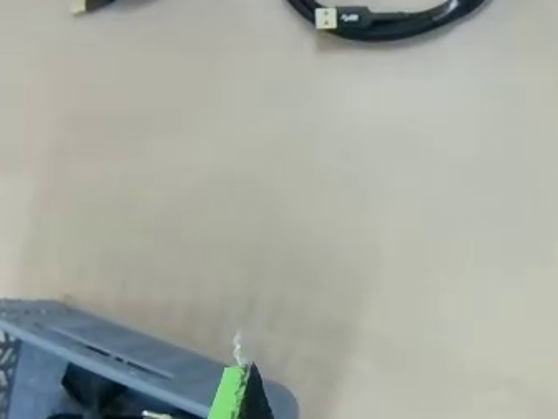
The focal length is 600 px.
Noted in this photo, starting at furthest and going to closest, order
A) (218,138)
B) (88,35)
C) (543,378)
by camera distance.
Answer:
(88,35) > (218,138) > (543,378)

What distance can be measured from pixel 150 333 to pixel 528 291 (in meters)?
0.24

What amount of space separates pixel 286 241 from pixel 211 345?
82mm

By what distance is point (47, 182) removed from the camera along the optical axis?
0.41m

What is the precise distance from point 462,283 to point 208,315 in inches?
6.35

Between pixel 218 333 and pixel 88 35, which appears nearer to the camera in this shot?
pixel 218 333

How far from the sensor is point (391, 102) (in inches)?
14.65

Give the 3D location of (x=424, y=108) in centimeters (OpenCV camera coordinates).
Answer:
(9.0, -6.4, 36.8)

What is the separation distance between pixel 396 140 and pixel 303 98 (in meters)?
0.07

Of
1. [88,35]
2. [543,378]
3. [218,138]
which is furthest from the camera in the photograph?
[88,35]

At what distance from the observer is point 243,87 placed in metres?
0.39

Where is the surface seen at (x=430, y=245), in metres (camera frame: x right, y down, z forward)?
(0.092, 0.022, 0.359)

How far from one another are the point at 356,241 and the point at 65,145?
21.6 cm

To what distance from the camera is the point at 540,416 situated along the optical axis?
33.7 centimetres

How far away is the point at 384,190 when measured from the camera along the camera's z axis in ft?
1.21

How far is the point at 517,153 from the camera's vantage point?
1.163ft

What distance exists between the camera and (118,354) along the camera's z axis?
0.995ft

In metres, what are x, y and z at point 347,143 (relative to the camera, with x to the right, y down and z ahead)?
(0.043, -0.041, 0.375)

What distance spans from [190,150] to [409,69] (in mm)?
152

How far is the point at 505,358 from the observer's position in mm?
344

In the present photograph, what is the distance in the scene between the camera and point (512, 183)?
353mm

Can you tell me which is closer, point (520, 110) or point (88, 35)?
point (520, 110)
